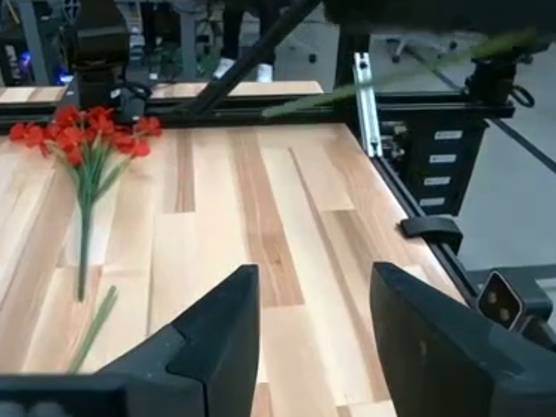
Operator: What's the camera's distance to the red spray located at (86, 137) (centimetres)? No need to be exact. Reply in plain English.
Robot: Looking through the camera, the red spray located at (86, 137) is about 61 cm away.
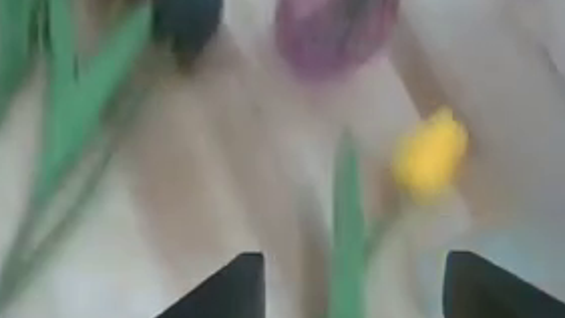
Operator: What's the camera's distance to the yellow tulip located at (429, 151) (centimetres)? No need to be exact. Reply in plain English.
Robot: Looking through the camera, the yellow tulip located at (429, 151) is about 33 cm away.
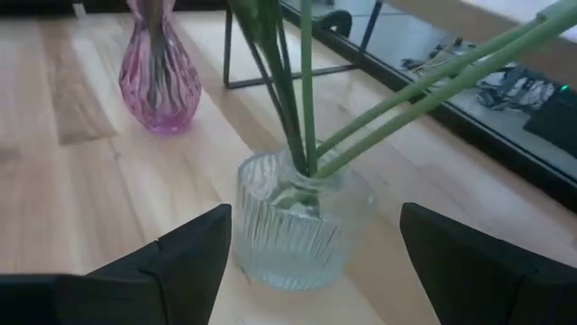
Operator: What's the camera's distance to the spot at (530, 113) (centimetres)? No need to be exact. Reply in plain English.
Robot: Looking through the camera, the spot at (530, 113) is about 237 cm away.
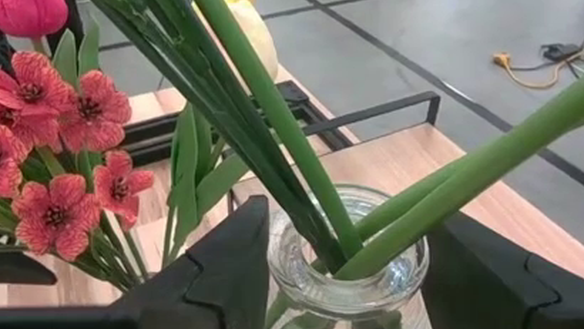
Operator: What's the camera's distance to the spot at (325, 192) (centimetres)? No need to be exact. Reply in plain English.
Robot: Looking through the camera, the spot at (325, 192) is about 9 cm away.
